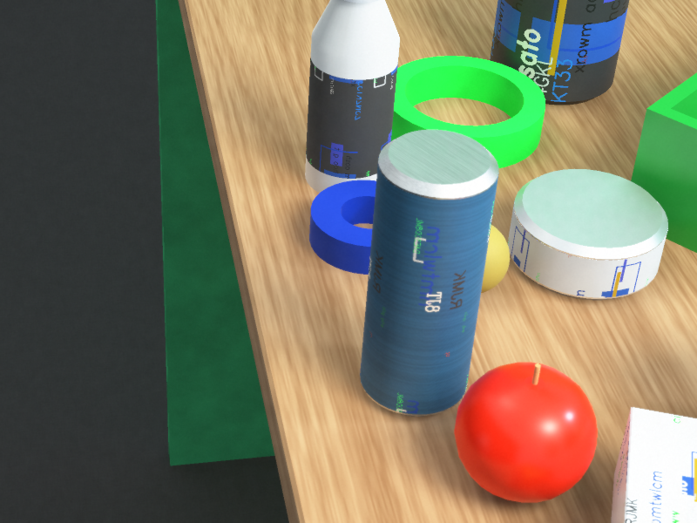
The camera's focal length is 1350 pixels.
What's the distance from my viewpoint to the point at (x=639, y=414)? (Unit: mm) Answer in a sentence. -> The point at (x=639, y=414) appears at a camera distance of 598 mm.
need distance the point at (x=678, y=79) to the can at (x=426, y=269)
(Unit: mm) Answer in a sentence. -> A straight line from the point at (x=678, y=79) to the can at (x=426, y=269) would be 419 mm long.
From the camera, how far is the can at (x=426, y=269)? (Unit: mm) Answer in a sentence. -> Measured from the camera, the can at (x=426, y=269) is 594 mm away.
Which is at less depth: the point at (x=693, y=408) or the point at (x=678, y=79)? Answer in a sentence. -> From the camera's viewpoint, the closer of the point at (x=693, y=408) and the point at (x=678, y=79) is the point at (x=693, y=408).
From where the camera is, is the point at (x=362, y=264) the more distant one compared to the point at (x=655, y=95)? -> No
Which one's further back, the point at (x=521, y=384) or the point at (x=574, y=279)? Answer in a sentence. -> Of the two, the point at (x=521, y=384) and the point at (x=574, y=279), the farther is the point at (x=574, y=279).
